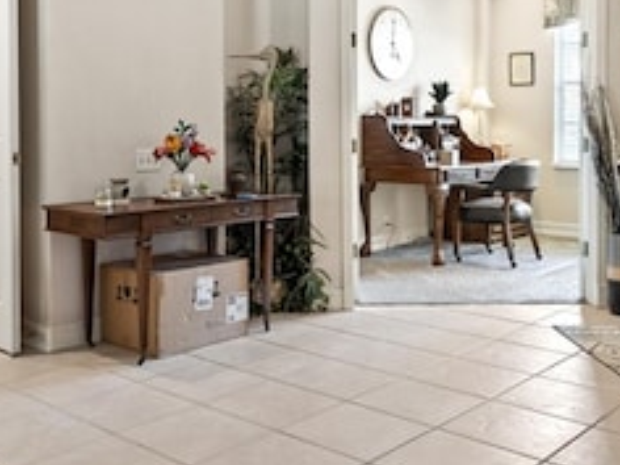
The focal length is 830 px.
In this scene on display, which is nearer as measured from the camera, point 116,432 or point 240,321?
point 116,432

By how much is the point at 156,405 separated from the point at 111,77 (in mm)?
1772

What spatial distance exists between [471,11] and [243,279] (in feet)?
17.7

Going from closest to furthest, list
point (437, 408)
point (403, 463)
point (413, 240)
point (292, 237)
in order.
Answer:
point (403, 463) < point (437, 408) < point (292, 237) < point (413, 240)

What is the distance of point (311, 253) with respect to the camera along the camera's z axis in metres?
4.99

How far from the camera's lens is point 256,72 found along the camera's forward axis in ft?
16.7

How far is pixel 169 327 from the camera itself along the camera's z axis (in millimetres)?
4092

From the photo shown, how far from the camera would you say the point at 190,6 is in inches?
177

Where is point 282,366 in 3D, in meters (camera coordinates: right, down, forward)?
(-0.14, 0.60, 3.96)

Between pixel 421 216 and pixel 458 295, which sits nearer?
pixel 458 295

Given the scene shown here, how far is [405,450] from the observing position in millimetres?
2981

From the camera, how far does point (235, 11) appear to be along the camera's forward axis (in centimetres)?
511

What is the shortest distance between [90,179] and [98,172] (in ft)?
0.19

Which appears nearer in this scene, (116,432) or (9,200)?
(116,432)

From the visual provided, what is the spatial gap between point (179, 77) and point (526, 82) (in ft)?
16.2

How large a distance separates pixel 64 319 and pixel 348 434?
1.81 m

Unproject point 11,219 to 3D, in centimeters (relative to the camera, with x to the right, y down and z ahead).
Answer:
(-145, -7, 399)

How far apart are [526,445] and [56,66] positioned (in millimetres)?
2746

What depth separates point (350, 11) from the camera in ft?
15.9

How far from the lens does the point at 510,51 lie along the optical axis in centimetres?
860

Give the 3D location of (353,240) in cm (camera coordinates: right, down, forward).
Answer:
(25, 3, 506)

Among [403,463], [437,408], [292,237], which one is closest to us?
[403,463]

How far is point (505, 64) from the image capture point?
8.64 m
